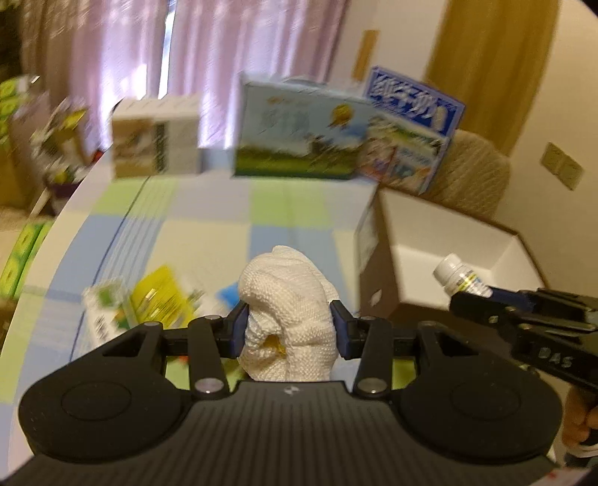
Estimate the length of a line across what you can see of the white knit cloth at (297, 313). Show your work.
Physical span ≈ 3.9 cm
Edges: (249, 313), (330, 313)
Apparent span = 330 − 249 = 81 px
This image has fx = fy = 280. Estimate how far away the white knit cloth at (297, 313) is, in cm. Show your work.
Distance from the camera = focal length × physical span ÷ apparent span = 280 × 3.9 ÷ 81 = 13.5 cm
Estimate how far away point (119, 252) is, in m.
0.360
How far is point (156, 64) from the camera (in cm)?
108.4
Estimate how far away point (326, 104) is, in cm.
50.2
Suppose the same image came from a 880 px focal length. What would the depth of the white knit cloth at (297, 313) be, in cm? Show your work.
Distance from the camera = focal length × physical span ÷ apparent span = 880 × 3.9 ÷ 81 = 42.4 cm
